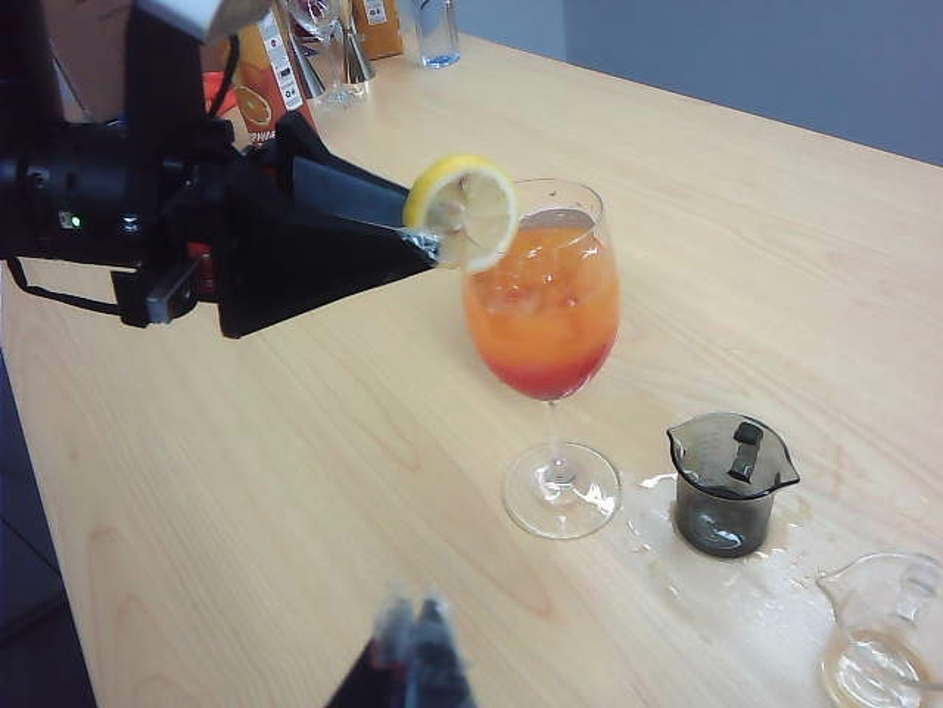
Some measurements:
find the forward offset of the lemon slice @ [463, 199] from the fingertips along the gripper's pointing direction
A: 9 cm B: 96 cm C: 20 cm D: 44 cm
C
